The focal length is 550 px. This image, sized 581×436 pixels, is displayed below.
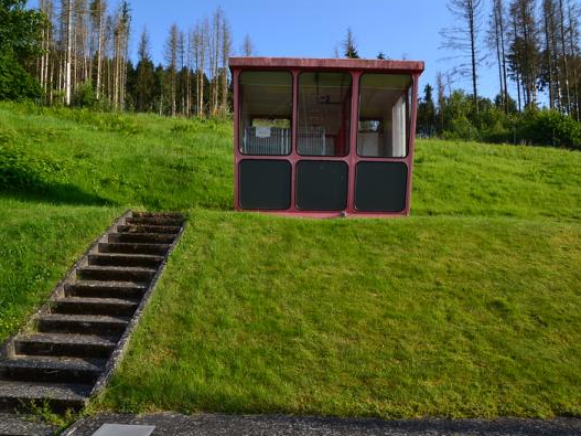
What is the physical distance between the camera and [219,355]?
19.6ft

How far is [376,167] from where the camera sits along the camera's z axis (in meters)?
10.6

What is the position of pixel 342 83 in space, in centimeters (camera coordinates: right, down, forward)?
(101, -262, 1068)

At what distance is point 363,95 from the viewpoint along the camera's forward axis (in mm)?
11019

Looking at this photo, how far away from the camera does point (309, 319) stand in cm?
666

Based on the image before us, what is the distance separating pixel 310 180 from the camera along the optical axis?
1060 cm

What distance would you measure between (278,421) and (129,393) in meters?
1.53

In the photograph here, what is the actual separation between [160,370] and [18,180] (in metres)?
8.37

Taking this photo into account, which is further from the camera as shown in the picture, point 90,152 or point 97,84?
point 97,84

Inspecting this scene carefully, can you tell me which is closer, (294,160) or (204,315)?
(204,315)

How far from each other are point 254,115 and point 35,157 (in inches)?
243

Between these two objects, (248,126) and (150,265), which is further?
(248,126)

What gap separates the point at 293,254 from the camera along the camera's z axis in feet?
27.3

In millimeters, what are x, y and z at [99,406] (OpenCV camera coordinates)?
(-1836, 1814, 5289)

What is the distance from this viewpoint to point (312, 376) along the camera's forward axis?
5697mm

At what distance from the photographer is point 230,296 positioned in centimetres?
710

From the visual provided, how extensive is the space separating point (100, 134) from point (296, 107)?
10.6 meters

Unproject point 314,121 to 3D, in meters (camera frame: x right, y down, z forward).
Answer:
(0.48, -1.92, 10.97)

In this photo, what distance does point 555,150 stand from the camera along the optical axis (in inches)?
923

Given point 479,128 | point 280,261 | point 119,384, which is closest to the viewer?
point 119,384

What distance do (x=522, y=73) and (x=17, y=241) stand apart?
44833 millimetres

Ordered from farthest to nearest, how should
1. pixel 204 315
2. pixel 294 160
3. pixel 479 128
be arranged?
1. pixel 479 128
2. pixel 294 160
3. pixel 204 315

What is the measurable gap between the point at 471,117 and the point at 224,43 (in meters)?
24.0
